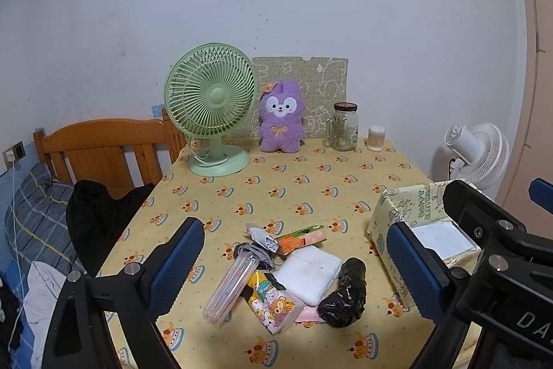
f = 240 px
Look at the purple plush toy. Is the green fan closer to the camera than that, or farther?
Closer
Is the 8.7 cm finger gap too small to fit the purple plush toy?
Yes
